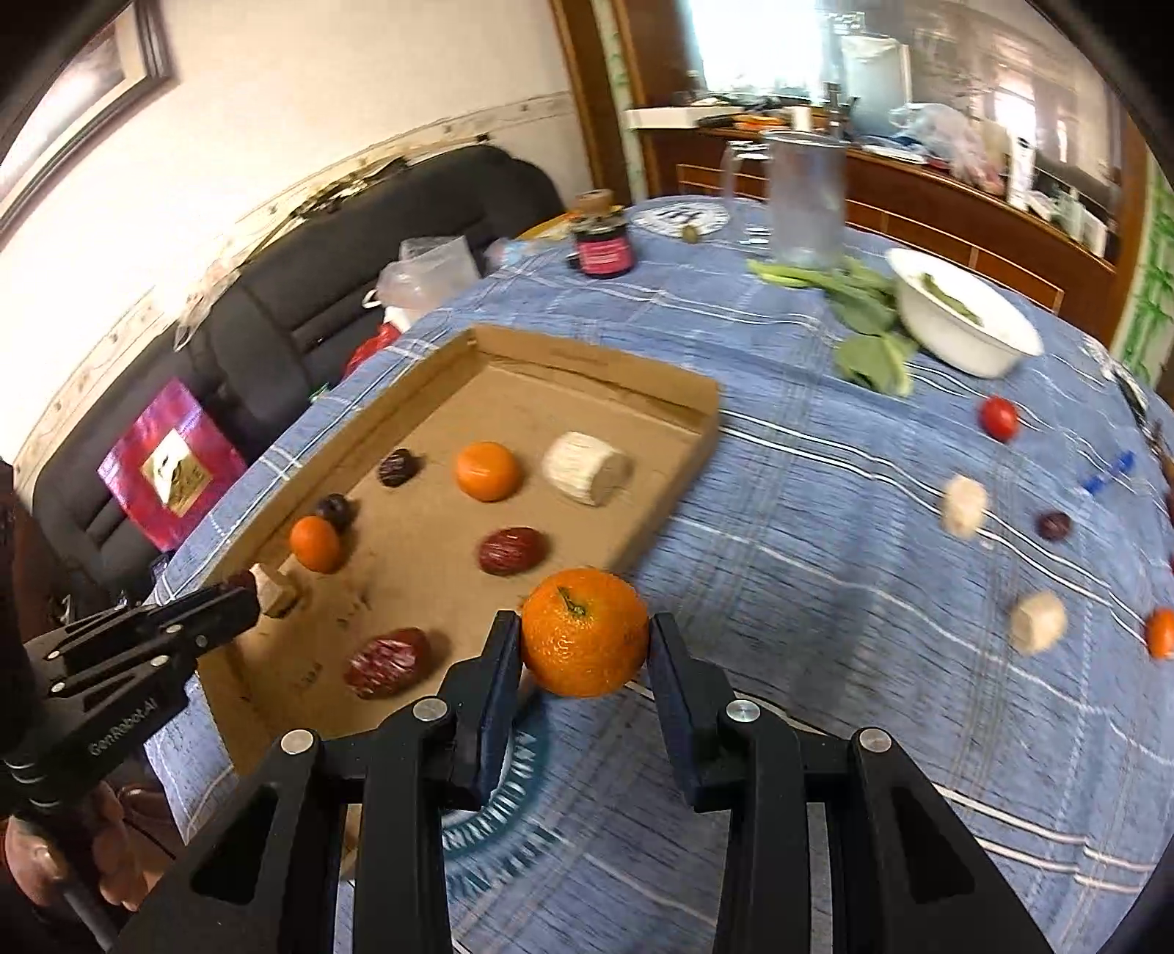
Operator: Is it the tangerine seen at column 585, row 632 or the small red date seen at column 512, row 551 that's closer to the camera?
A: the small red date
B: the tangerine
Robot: B: the tangerine
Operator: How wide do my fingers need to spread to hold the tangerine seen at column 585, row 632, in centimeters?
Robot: 3.1 centimeters
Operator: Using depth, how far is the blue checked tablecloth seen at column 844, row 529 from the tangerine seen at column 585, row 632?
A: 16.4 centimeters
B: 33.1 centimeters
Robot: A: 16.4 centimeters
